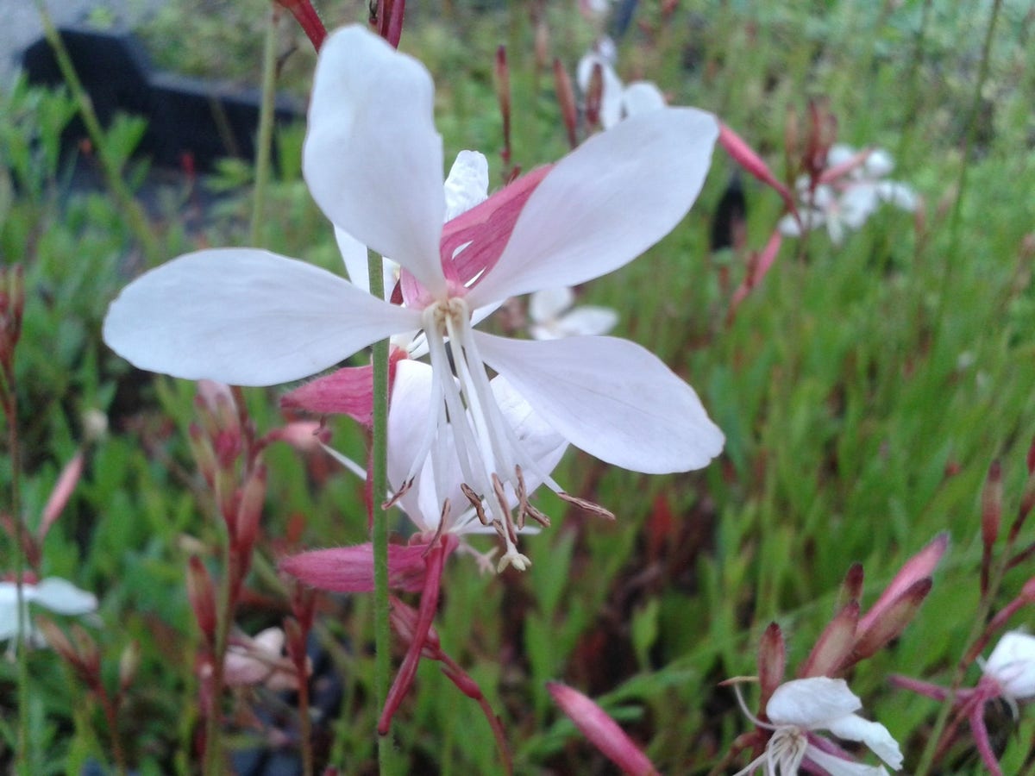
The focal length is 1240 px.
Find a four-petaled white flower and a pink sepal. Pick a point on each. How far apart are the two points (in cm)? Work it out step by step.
Four-petaled white flower: pixel (439, 300), depth ≈ 7.0 cm
Pink sepal: pixel (360, 566), depth ≈ 7.2 cm
Difference across the image ≈ 1.6 cm
Depth difference = 7.2 - 7.0 = 0.2 cm
Straight-line distance = √(difference across the image² + depth difference²) = √(1.6² + 0.2²) = 1.6 cm
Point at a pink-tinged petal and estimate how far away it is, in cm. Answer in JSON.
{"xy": [247, 316], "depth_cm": 6.4}
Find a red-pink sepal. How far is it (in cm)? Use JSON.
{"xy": [419, 630], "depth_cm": 6.4}
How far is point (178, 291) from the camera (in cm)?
6.1
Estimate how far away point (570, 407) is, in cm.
7.0
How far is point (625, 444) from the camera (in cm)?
6.9
